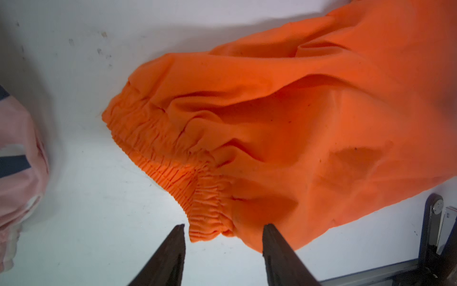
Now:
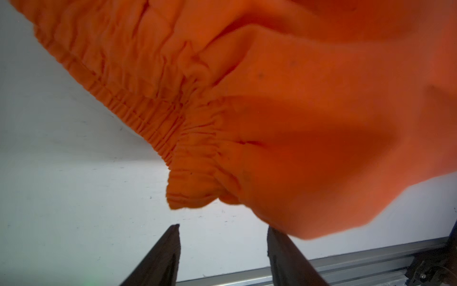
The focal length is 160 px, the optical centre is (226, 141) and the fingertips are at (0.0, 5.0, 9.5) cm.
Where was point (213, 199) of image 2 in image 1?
[218, 234]
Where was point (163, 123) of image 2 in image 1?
[182, 182]
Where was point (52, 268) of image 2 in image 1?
out of view
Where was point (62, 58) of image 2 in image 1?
[126, 149]
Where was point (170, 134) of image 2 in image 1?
[186, 189]
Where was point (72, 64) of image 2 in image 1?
[131, 152]
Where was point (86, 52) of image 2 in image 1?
[143, 147]
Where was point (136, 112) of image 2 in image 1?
[166, 176]
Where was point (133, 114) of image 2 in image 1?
[164, 178]
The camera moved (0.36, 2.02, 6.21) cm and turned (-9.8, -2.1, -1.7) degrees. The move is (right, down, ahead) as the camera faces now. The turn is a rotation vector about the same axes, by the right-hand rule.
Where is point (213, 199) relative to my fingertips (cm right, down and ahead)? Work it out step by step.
Match in image 1: (218, 234)
Lens distortion: small
Corrected for the turn = (218, 234) rotated by (9.8, 2.1, 1.7) degrees = (222, 200)
Disparity in x = 222 − 213 = 9 px, too small to triangulate
Depth by eye ≈ 8.0 cm
Right of the camera ≈ -0.6 cm
Down from the camera ≈ 2.7 cm
From the fingertips = (right, down, depth) − fingertips = (-0.6, 2.7, 8.0) − (0.0, 5.0, 9.5) = (-0.6, -2.3, -1.5) cm
Between the fingers? no
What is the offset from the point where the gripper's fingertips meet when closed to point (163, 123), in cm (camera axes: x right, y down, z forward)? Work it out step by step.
Match in image 1: (182, 182)
Lens distortion: small, but non-square pixels can throw off triangulation
Depth by eye ≈ 10.4 cm
Right of the camera = (x − centre x) × depth / focal length = (163 − 226) × 10.4 / 160 = -4.1 cm
Down from the camera = (y − centre y) × depth / focal length = (123 − 141) × 10.4 / 160 = -1.2 cm
From the fingertips = (right, down, depth) − fingertips = (-4.1, -1.2, 10.4) − (0.0, 5.0, 9.5) = (-4.1, -6.2, 0.9) cm
Between the fingers? no
